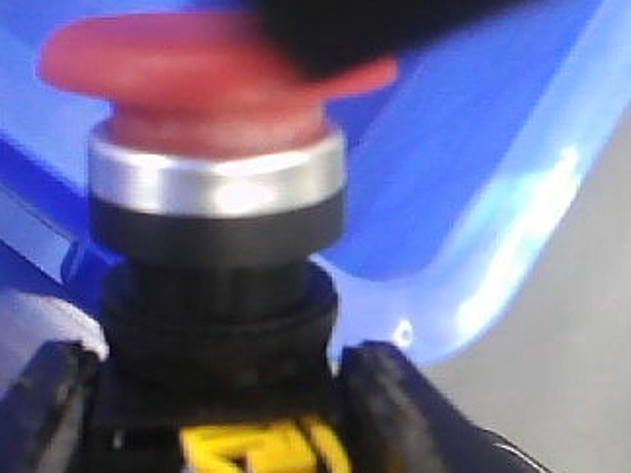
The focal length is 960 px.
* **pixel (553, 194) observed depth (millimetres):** 187
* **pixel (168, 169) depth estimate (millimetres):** 100
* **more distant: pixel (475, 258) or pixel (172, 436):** pixel (475, 258)
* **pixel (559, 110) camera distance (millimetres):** 191
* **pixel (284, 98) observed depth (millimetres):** 100
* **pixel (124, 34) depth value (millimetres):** 102
